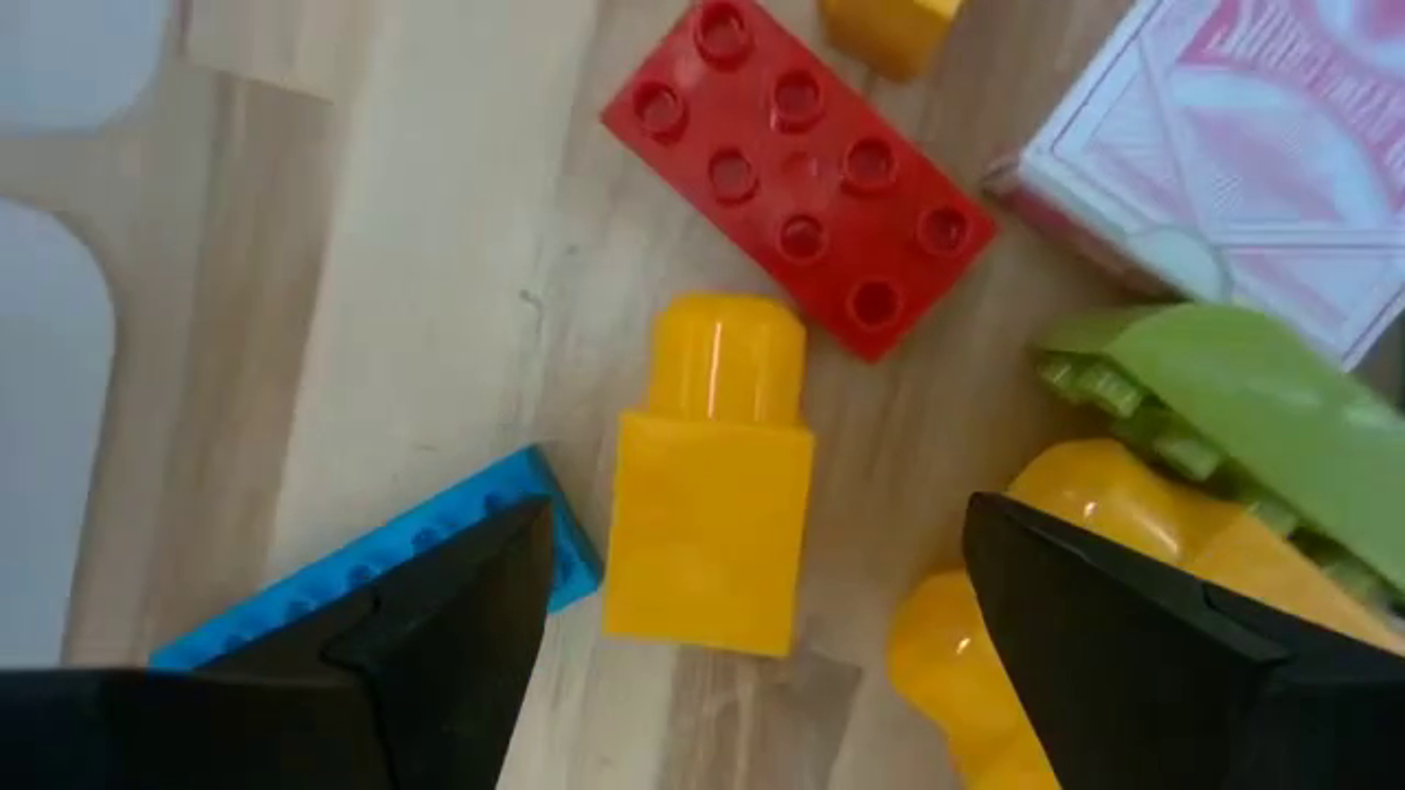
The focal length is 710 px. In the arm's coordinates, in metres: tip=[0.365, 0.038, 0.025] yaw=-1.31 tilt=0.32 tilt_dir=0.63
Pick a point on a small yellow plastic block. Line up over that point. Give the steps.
Small yellow plastic block: pixel (712, 483)
Where the gripper would land: (773, 519)
Error right in the image ~ -0.010 m
Error up in the image ~ 0.006 m
Image right, in the arm's axes = (cos(yaw), sin(yaw)) = (cos(-1.31), sin(-1.31)) = (0.258, -0.966)
Image up, in the arm's axes = (-sin(yaw), cos(yaw)) = (0.966, 0.258)
Move = error right * image right + error up * image up = -0.010 * (0.258, -0.966) + 0.006 * (0.966, 0.258) = (0.003, 0.011) m
Target = tip + move = (0.365, 0.038) + (0.003, 0.011) = (0.368, 0.049) m
Length of the move = sqrt(0.003**2 + 0.011**2) = 0.011 m
Lined up before moving (within 0.02 m)? 0.011 < 0.02, so yes
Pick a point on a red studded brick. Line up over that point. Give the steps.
Red studded brick: pixel (802, 170)
Where the gripper would land: (773, 519)
Error right in the image ~ 0.005 m
Error up in the image ~ 0.057 m
Image right, in the arm's axes = (cos(yaw), sin(yaw)) = (cos(-1.31), sin(-1.31)) = (0.258, -0.966)
Image up, in the arm's axes = (-sin(yaw), cos(yaw)) = (0.966, 0.258)
Move = error right * image right + error up * image up = 0.005 * (0.258, -0.966) + 0.057 * (0.966, 0.258) = (0.056, 0.010) m
Target = tip + move = (0.365, 0.038) + (0.056, 0.010) = (0.421, 0.048) m
Length of the move = sqrt(0.056**2 + 0.010**2) = 0.057 m
Lined up before moving (within 0.02 m)? 0.057 >= 0.02, so no
